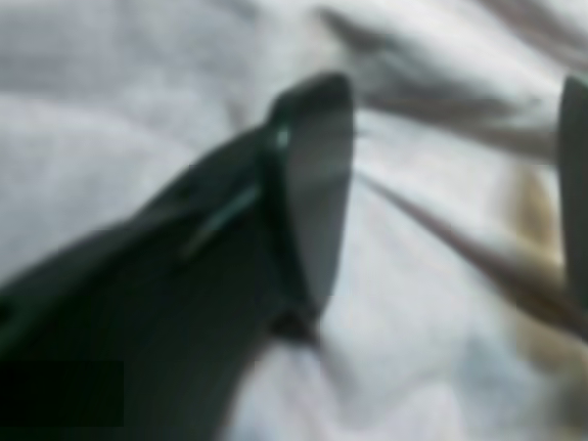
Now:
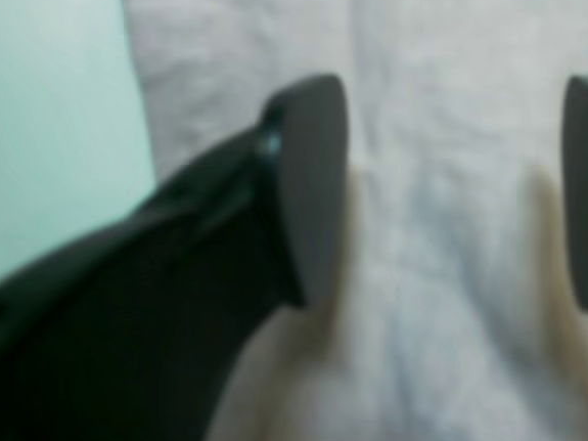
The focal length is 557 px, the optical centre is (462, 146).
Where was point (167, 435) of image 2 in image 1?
on the gripper
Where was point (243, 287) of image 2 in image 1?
on the gripper
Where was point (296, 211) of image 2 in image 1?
on the gripper
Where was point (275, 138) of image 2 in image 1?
on the gripper
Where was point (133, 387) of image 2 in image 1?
on the gripper
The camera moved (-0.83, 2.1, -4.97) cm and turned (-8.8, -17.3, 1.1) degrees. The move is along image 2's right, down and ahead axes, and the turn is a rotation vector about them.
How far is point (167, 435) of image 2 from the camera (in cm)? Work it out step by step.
Same point in image 1: it moves with the camera, so can't triangulate
Estimated depth ~ 7.2 cm
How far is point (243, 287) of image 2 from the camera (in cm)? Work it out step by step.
Same point in image 1: it moves with the camera, so can't triangulate
Estimated depth ~ 8.6 cm
